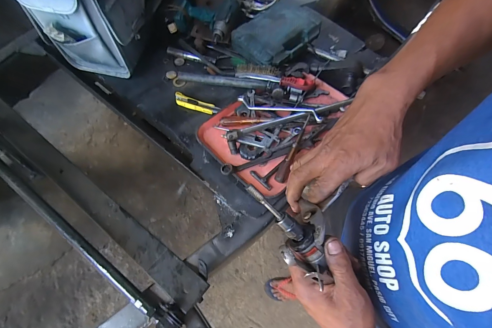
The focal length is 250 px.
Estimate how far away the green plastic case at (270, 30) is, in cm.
78.2
